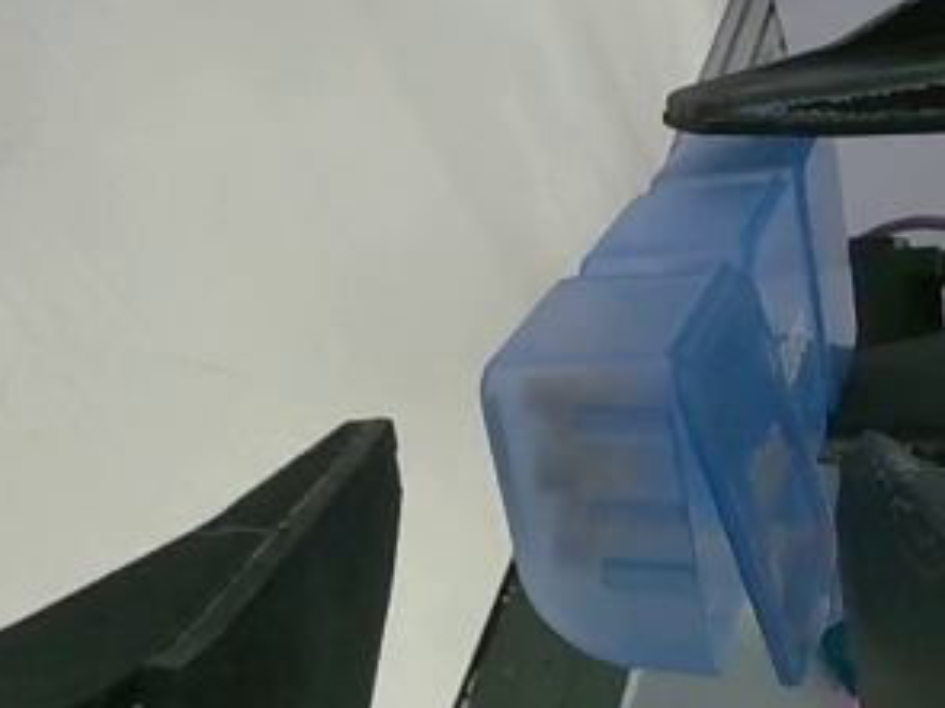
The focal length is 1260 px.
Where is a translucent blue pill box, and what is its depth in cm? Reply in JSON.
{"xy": [655, 446], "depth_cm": 12.0}
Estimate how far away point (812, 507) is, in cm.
14.9
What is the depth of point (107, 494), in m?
0.303
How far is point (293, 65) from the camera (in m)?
0.373
